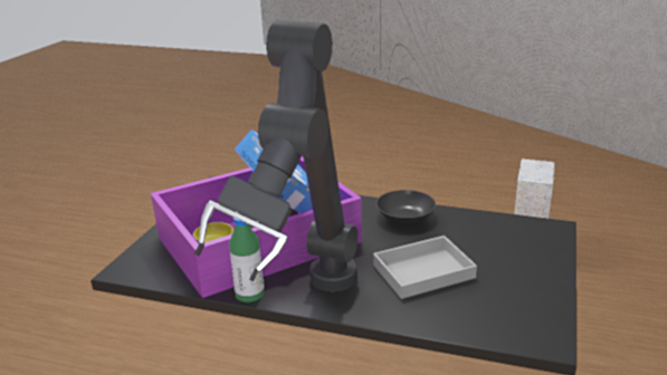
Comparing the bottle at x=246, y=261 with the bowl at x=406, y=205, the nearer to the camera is the bottle.
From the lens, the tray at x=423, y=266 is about 1.44 meters away.
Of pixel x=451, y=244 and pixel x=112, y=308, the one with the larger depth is pixel x=112, y=308.
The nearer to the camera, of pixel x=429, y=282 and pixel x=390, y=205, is pixel x=429, y=282.
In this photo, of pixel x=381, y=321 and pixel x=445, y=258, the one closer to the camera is pixel x=381, y=321.
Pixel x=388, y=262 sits 1.46 meters from the camera.
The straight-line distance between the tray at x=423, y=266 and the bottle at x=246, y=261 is 0.40 meters.
